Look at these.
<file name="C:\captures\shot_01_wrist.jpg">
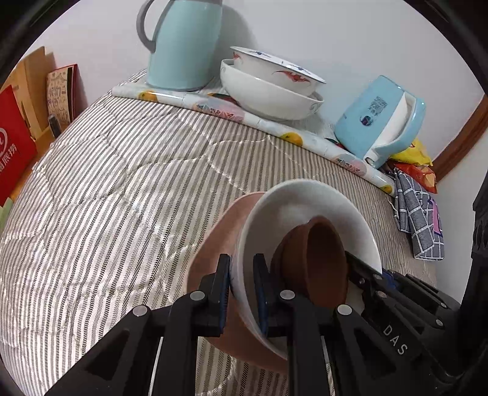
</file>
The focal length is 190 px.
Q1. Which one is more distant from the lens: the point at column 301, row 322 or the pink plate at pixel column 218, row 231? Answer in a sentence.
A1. That would be the pink plate at pixel column 218, row 231.

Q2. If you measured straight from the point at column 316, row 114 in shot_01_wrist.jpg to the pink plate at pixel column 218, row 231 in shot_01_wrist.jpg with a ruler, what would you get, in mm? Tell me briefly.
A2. Approximately 431 millimetres.

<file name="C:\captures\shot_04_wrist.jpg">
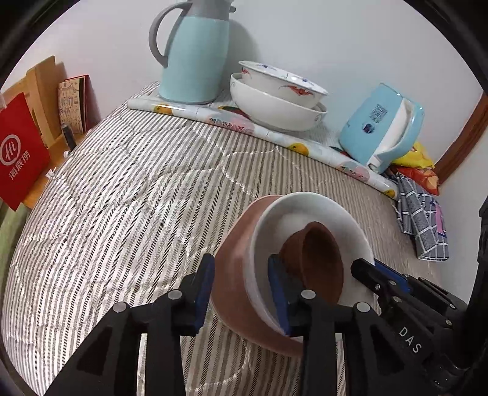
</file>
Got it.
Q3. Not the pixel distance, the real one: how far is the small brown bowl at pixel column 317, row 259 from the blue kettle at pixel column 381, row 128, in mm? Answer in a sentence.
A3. I get 332 millimetres.

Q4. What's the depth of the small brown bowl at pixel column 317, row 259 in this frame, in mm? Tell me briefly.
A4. Roughly 140 millimetres.

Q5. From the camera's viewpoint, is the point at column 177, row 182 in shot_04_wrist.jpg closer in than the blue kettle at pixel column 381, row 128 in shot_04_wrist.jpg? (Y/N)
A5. Y

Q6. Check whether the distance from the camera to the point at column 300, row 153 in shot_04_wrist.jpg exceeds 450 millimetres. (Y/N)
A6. N

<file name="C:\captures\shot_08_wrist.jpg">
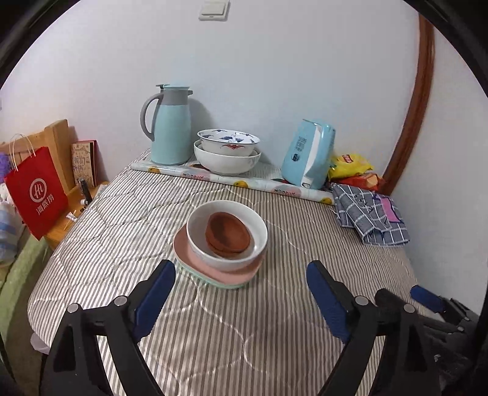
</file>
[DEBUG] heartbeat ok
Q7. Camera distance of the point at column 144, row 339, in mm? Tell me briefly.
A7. 188 millimetres, roughly.

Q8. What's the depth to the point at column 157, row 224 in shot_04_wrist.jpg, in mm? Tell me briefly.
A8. 186 millimetres, roughly.

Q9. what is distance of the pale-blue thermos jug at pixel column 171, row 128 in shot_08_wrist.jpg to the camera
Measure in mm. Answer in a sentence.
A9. The camera is 461 millimetres from the pale-blue thermos jug at pixel column 171, row 128 in shot_08_wrist.jpg.

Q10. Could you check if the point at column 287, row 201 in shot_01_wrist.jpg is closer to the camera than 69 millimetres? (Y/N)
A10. N

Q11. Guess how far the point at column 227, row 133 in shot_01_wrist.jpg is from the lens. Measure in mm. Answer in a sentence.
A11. The camera is 256 millimetres from the point at column 227, row 133 in shot_01_wrist.jpg.

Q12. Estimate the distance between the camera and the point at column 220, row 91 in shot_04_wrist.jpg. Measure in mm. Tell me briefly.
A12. 363 millimetres or so.

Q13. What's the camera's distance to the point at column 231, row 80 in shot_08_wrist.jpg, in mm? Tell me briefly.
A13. Roughly 482 millimetres.

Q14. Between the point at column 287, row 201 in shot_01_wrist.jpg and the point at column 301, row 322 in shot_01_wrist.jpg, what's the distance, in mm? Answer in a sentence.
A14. It comes to 93 millimetres.

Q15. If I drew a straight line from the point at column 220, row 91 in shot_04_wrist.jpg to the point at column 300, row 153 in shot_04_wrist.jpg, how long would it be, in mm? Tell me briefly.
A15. approx 237 millimetres

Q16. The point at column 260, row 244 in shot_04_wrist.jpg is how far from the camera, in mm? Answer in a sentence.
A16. Its depth is about 127 millimetres.

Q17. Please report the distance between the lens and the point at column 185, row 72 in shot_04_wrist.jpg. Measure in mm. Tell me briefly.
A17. Around 258 millimetres.

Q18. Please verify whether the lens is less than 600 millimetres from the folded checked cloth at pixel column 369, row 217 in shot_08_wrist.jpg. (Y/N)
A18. Y

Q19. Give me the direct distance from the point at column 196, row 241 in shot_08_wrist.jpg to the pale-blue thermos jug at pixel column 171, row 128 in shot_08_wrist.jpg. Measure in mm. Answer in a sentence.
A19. That's roughly 363 millimetres.

